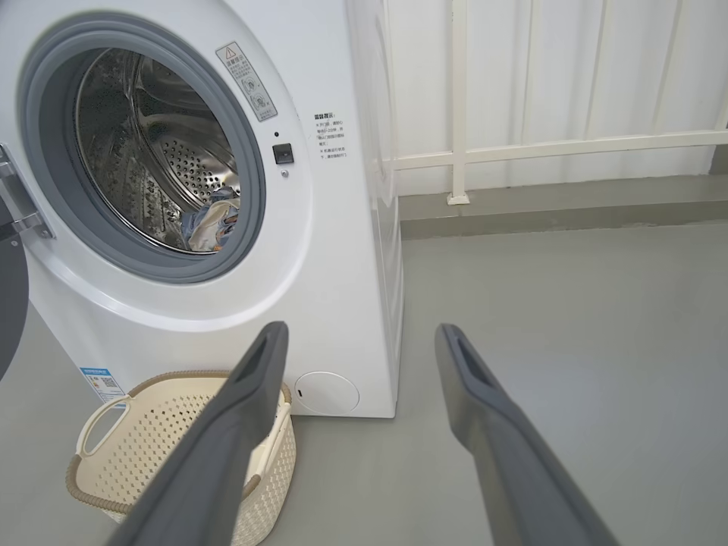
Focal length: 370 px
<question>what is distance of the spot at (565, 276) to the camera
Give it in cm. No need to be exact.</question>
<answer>About 98 centimeters</answer>
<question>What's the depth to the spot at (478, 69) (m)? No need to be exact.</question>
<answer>About 1.11 meters</answer>
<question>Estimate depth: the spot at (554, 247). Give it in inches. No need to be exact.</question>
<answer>About 44 inches</answer>
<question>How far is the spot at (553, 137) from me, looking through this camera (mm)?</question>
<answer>About 1194 millimeters</answer>
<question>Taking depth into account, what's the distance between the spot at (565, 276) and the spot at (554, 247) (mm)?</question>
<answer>About 176 millimeters</answer>
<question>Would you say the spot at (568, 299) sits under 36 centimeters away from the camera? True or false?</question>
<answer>False</answer>
